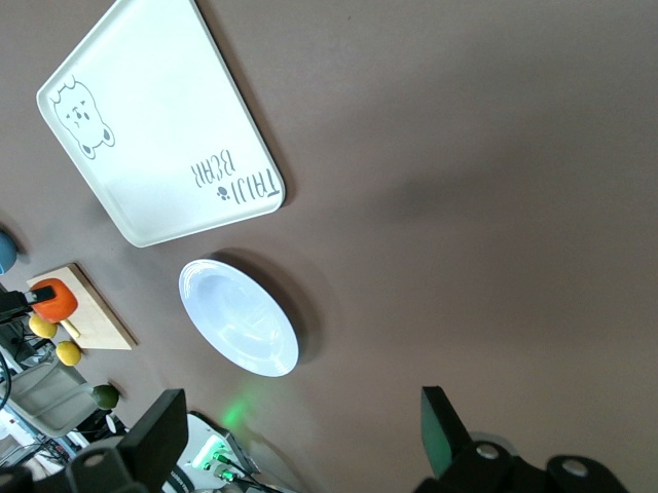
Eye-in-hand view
[request] Depth-wise, how much farther is the spot at (449, 346) than the spot at (559, 335)?
[reply] That's about 0.076 m.
[request] Depth-wise, how much farther is the spot at (168, 116) than the spot at (551, 359)?
[reply] That's about 0.086 m.
[request] Depth-wise, how much farther is the spot at (475, 328) than the spot at (547, 290)?
[reply] That's about 0.063 m.
[request] Looking at this photo, what's the depth of the spot at (529, 388)?
[reply] Maybe 0.424 m.
